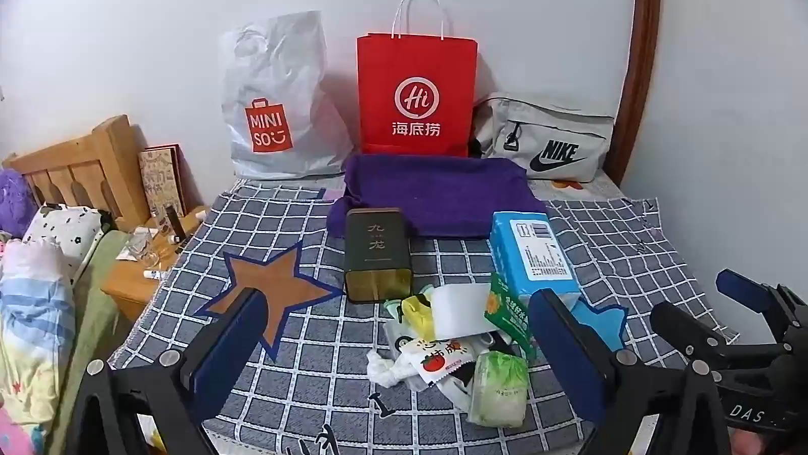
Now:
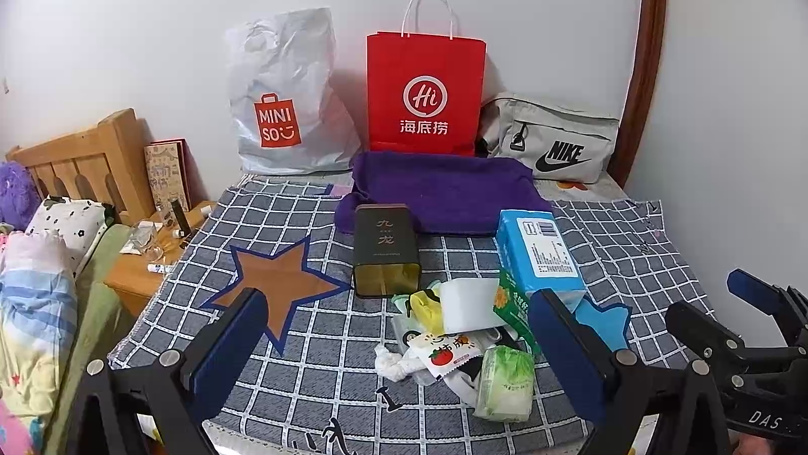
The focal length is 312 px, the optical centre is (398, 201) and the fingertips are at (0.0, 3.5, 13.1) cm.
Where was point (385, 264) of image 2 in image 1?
[376, 269]
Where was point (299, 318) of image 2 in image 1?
[291, 324]
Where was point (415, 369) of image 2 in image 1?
[407, 375]
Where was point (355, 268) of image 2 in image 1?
[347, 274]
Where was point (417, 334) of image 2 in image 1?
[409, 339]
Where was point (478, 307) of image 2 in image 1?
[469, 313]
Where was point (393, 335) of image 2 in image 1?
[385, 340]
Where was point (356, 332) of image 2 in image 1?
[348, 338]
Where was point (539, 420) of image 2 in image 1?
[533, 424]
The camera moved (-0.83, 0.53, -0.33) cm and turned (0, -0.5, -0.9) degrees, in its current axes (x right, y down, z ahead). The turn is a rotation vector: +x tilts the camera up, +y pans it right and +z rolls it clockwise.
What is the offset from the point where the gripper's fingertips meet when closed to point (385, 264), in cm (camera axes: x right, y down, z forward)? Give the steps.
Match in image 1: (376, 269)
Lens distortion: small
Corrected for the turn = (376, 269) rotated by (0, 0.5, 0.9) degrees = (378, 269)
Parallax in x = 378 - 385 = -7 px, too small to triangulate
Depth ≈ 34.8 cm
Right of the camera = (x - centre x) × depth / focal length = (385 - 398) × 34.8 / 312 = -1.4 cm
Down from the camera = (y - centre y) × depth / focal length = (264 - 201) × 34.8 / 312 = 7.0 cm
From the fingertips = (right, down, depth) - fingertips = (-1.4, 7.0, 34.8) - (0.0, 3.5, 13.1) = (-1.4, 3.5, 21.7) cm
If I closed now, would that point be between the fingertips? no
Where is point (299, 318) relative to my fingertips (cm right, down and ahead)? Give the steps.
Match in image 1: (291, 324)
Lens distortion: too large to triangulate
Depth ≈ 34.5 cm
Right of the camera ≈ -12.0 cm
Down from the camera ≈ 14.1 cm
From the fingertips = (right, down, depth) - fingertips = (-12.0, 14.1, 34.5) - (0.0, 3.5, 13.1) = (-12.0, 10.6, 21.4) cm
If I closed now, would that point be between the fingertips? no
